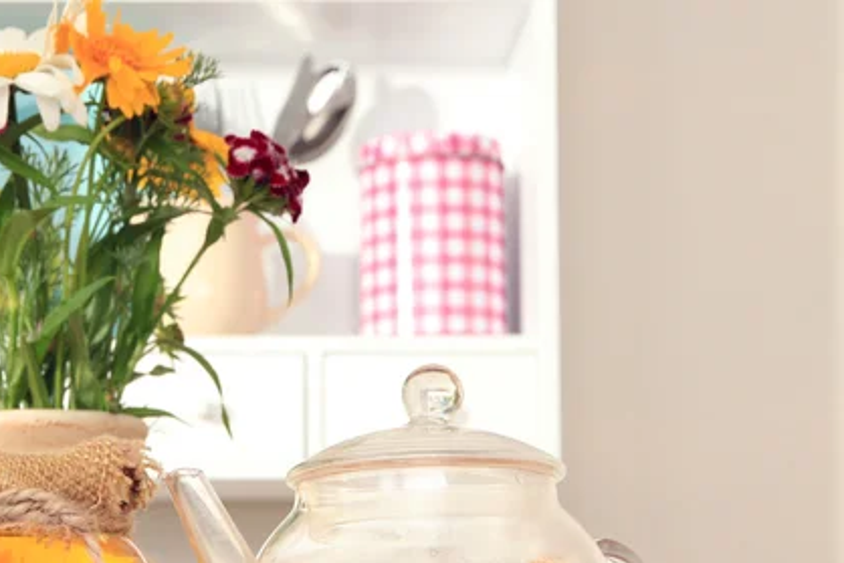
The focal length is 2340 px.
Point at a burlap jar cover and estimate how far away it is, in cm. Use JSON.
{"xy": [17, 501], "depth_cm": 85.9}
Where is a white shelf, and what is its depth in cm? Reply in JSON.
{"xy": [255, 396], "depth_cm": 152.8}
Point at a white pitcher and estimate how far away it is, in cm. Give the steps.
Position in the image: (231, 275)
Edges: (164, 277), (318, 275)
Span in pixels = sqrt((318 - 164)^2 + (277 - 275)^2) = 154 px
True span ≈ 10.2 cm
Distance from the camera = focal length * true span / span in pixels = 2340 * 10.2 / 154 = 155.0 cm
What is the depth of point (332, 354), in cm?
153.8
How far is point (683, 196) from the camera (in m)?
1.764
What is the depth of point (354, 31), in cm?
164.1
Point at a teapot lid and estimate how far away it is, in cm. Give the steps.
Position in the image: (429, 438)
Edges: (289, 473), (560, 461)
Span in pixels = sqrt((560 - 289)^2 + (473 - 461)^2) = 271 px
True span ≈ 9.7 cm
Distance from the camera = focal length * true span / span in pixels = 2340 * 9.7 / 271 = 83.8 cm
